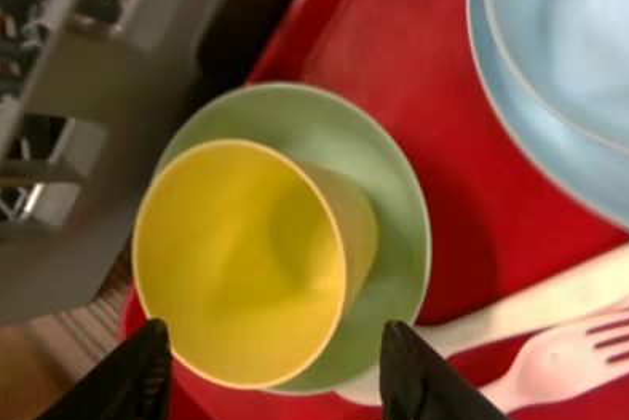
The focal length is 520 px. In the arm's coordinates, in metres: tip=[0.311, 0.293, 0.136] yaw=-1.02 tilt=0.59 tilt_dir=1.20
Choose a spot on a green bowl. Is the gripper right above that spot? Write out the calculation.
Green bowl: at (288, 115)
Going straight down, the gripper lands at: (353, 279)
Error right in the picture ≈ -0.041 m
Error up in the picture ≈ 0.054 m
Picture right, in the arm's axes = (cos(yaw), sin(yaw)) = (cos(-1.02), sin(-1.02)) = (0.523, -0.852)
Picture up, in the arm's axes = (-sin(yaw), cos(yaw)) = (0.852, 0.523)
Move = error right × picture right + error up × picture up = -0.041 × (0.523, -0.852) + 0.054 × (0.852, 0.523) = (0.025, 0.063) m
Goal = tip + move = (0.311, 0.293) + (0.025, 0.063) = (0.336, 0.356) m
Distance to move = √(0.025² + 0.063²) = 0.068 m
Lined up (within 0.02 m)? 0.068 ≥ 0.02, so no
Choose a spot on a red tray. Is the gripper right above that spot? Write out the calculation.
Red tray: at (369, 42)
Going straight down, the gripper lands at: (353, 279)
Error right in the picture ≈ -0.012 m (measured in the arm's xy plane; from this camera angle, the point appears right of the landing spot)
Error up in the picture ≈ 0.089 m
Picture right, in the arm's axes = (cos(yaw), sin(yaw)) = (cos(-1.02), sin(-1.02)) = (0.523, -0.852)
Picture up, in the arm's axes = (-sin(yaw), cos(yaw)) = (0.852, 0.523)
Move = error right × picture right + error up × picture up = -0.012 × (0.523, -0.852) + 0.089 × (0.852, 0.523) = (0.070, 0.057) m
Goal = tip + move = (0.311, 0.293) + (0.070, 0.057) = (0.381, 0.350) m
Distance to move = √(0.070² + 0.057²) = 0.090 m
Lined up (within 0.02 m)? 0.090 ≥ 0.02, so no
